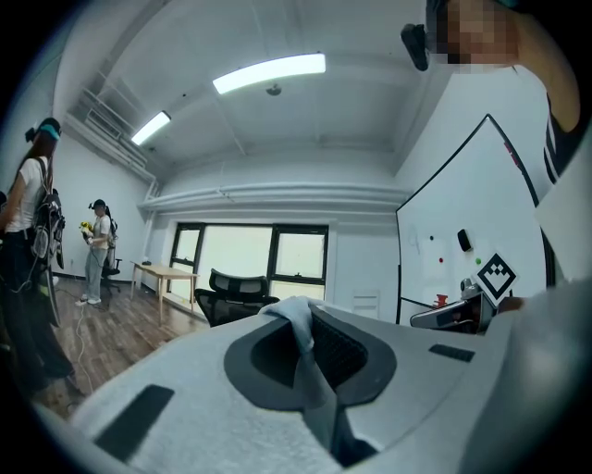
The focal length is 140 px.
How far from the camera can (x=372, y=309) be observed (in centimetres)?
159.7

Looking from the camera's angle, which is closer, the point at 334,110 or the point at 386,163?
the point at 334,110

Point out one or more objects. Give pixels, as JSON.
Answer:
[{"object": "cloth", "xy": [302, 344]}]

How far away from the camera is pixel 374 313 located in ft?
5.18

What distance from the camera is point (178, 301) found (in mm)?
2137

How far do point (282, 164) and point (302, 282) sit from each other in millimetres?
1970

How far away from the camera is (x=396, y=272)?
1657mm

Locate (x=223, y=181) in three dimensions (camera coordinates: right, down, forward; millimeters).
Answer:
(-1433, -1020, 2321)

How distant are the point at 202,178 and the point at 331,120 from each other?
271.4 centimetres

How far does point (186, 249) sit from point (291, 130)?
325.2 cm

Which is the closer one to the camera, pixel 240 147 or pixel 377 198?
pixel 377 198

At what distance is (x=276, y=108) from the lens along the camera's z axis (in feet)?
5.51

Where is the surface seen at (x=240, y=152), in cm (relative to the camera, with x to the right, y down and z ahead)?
(-118.8, -169.2, 243.5)

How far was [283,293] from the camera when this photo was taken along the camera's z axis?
2.13 meters

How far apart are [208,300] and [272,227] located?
1760 millimetres

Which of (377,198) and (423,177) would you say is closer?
(423,177)

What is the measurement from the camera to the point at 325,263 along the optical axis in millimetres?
2099

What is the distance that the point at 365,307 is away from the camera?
5.306 feet
